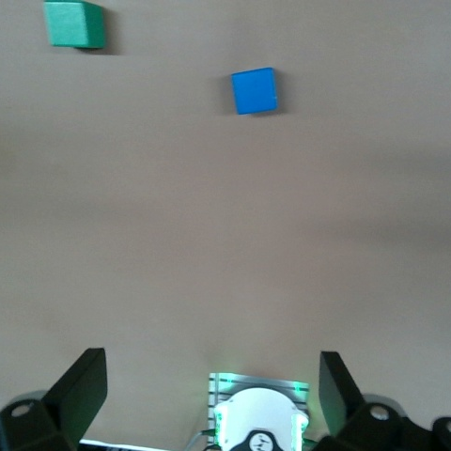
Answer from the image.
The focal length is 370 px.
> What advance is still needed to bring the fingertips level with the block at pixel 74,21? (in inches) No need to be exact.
About 12 in along the axis.
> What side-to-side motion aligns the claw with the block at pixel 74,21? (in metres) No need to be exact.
For the block at pixel 74,21: 0.19 m left.
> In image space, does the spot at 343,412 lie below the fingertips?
Yes.
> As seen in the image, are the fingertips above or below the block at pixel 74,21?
The fingertips appear below the block at pixel 74,21 in the image.
